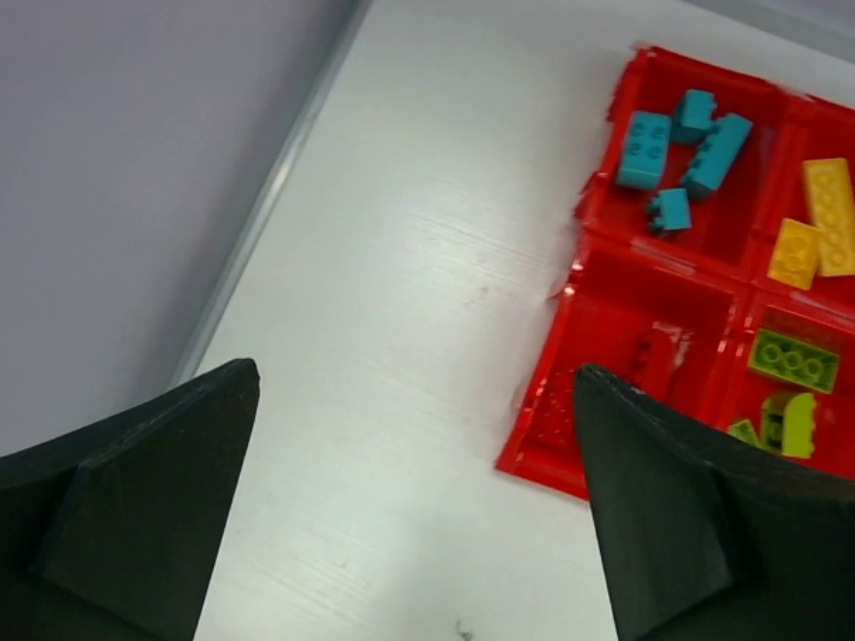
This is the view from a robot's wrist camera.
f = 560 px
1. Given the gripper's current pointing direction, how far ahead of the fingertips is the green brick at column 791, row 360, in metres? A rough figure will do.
0.16 metres.
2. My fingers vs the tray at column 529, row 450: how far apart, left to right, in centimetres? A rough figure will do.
Right: 8 centimetres.
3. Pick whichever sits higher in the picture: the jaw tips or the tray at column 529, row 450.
The jaw tips.
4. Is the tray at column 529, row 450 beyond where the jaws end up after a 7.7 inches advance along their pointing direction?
Nope.
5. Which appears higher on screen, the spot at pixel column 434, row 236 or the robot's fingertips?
The spot at pixel column 434, row 236.
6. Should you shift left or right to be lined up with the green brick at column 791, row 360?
Right.
